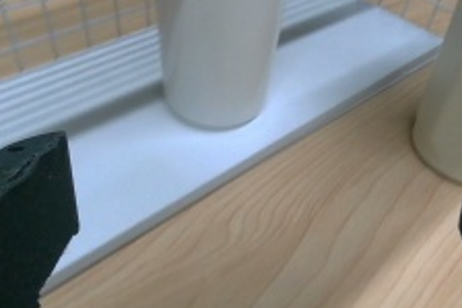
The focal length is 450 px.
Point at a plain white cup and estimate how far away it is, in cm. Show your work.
Pixel: (205, 44)
Edges: (159, 21), (279, 21)
Size in the image = 279 - 159 = 120 px
Real size: about 6.3 cm
Depth = focal length * real size / size in the image = 450 * 6.3 / 120 = 23.6 cm
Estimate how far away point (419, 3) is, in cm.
45.3
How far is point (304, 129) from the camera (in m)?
0.288
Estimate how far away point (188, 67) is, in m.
0.242
